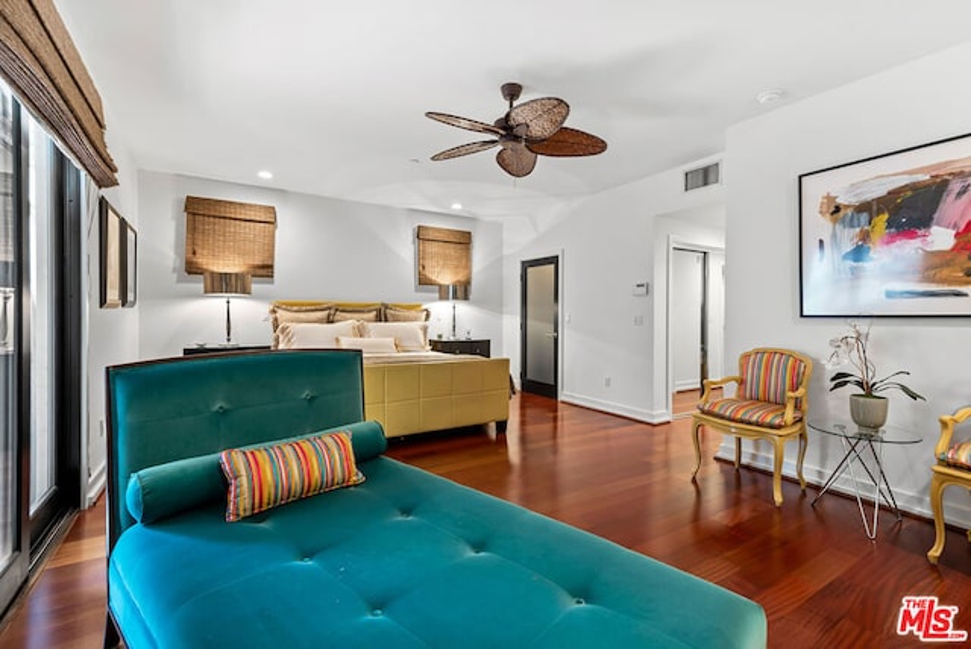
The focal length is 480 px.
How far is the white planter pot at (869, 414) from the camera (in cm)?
262.1
